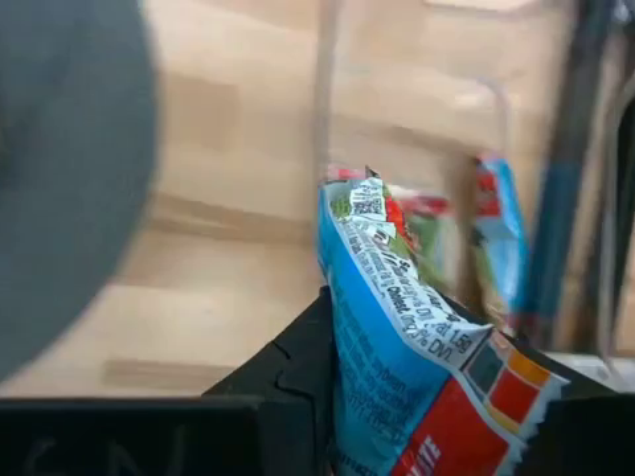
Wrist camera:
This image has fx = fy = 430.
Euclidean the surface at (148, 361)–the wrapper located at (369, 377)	238 millimetres
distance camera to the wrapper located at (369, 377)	74 millimetres
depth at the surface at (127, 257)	269 millimetres
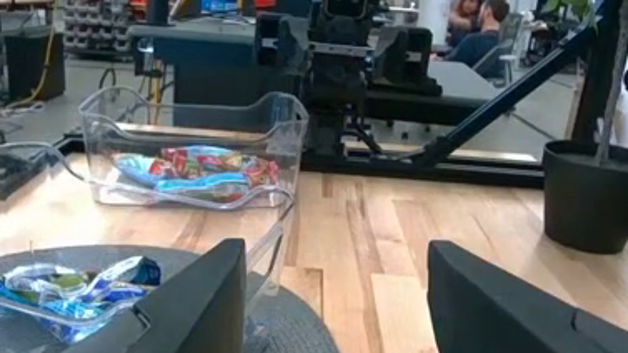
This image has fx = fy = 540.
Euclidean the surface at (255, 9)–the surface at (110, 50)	3272 millimetres
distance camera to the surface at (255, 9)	1364 millimetres
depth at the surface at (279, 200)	538 millimetres
